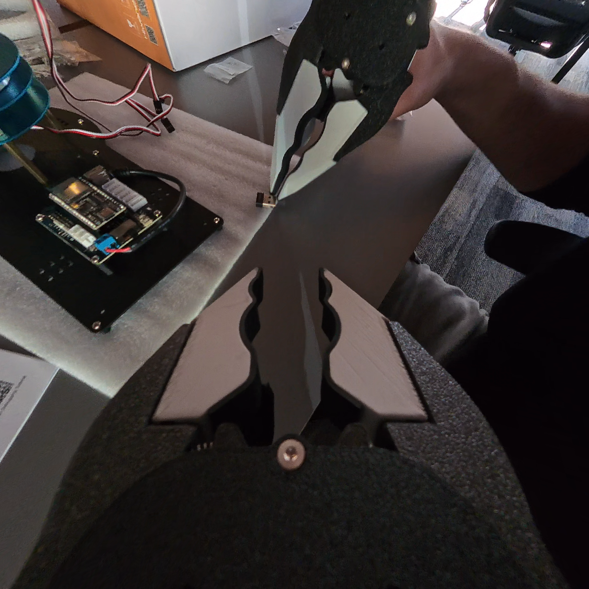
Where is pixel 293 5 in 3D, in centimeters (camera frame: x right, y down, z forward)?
(-0.1, -47.5, 40.7)

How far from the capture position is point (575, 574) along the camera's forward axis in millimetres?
148

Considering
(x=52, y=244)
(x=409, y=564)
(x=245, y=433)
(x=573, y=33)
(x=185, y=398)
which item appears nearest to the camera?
(x=409, y=564)

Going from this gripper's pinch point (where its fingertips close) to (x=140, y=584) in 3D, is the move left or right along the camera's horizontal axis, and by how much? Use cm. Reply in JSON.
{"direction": "left", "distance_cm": 2.3}

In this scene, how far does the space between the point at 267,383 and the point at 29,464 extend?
145 millimetres

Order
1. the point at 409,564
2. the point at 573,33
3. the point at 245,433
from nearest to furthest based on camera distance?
1. the point at 409,564
2. the point at 245,433
3. the point at 573,33

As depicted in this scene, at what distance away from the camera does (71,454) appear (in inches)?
5.86

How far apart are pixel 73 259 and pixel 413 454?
0.813 feet

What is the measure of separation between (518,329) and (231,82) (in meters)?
0.45

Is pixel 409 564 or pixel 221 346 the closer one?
pixel 409 564

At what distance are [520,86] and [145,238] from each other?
35.4 centimetres

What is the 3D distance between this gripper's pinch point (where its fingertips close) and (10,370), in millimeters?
201

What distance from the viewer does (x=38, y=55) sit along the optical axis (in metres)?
0.32

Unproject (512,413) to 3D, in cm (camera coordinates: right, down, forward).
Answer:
(18.2, 9.9, 20.6)

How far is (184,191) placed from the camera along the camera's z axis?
0.711 ft

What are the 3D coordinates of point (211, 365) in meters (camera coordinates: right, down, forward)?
(-0.025, 0.022, 0.076)

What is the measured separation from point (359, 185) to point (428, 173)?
3.62 inches

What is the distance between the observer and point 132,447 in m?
0.06

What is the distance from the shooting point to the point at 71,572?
0.04m

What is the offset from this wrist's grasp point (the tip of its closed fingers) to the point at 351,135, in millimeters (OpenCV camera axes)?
(45, -112, 44)

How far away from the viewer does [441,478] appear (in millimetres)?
48

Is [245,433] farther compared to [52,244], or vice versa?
[52,244]

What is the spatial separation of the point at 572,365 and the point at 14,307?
16.08 inches

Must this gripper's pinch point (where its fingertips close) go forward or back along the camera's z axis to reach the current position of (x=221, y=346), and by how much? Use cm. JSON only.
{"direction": "back", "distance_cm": 7.0}

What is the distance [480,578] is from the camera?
37 mm

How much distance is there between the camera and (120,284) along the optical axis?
0.18 m

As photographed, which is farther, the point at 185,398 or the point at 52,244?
the point at 52,244
